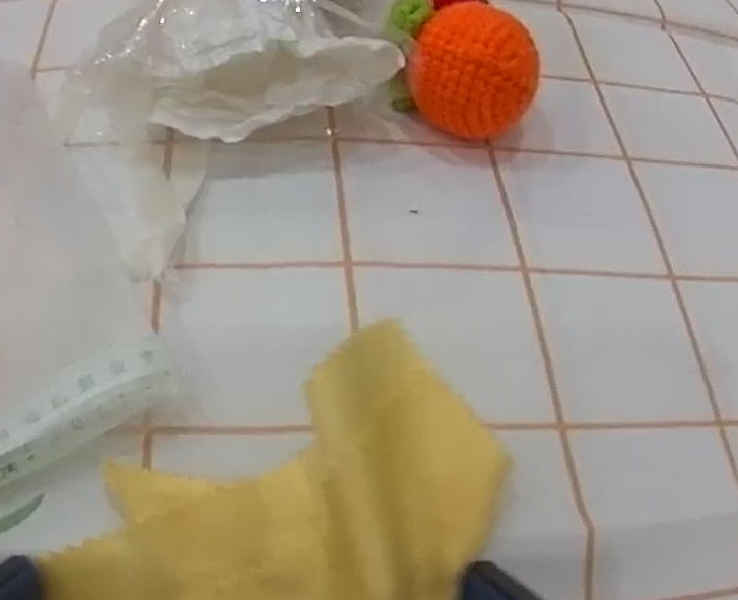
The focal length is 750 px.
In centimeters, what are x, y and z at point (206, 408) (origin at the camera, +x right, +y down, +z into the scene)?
(-3.6, 2.4, 16.8)

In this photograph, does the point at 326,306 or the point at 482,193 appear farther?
the point at 482,193

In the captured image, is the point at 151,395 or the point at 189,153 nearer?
the point at 151,395

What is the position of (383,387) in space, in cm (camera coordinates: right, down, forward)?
(0.3, 1.9, 16.9)

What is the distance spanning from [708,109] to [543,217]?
0.104 meters

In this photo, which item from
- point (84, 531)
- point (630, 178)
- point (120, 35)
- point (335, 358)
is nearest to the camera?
point (84, 531)

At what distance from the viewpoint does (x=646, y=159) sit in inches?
9.47

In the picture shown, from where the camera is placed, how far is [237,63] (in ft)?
0.628

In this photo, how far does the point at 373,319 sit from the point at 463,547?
0.209ft

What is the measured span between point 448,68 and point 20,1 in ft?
0.532

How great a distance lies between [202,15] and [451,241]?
3.61 inches

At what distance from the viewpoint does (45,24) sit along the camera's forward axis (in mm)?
241

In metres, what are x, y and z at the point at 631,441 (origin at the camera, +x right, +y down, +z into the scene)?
(0.066, 0.033, 0.180)

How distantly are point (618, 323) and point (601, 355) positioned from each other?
0.043ft

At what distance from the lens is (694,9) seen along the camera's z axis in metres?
0.304

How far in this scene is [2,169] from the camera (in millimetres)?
200

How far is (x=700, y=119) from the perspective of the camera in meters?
0.259

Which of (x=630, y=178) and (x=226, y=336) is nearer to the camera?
(x=226, y=336)

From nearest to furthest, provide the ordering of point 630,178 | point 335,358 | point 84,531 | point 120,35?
1. point 84,531
2. point 335,358
3. point 120,35
4. point 630,178

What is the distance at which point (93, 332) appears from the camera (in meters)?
0.174

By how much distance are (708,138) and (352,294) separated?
15.4 cm

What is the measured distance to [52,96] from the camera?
22.0 centimetres

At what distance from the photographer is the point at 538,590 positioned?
155mm
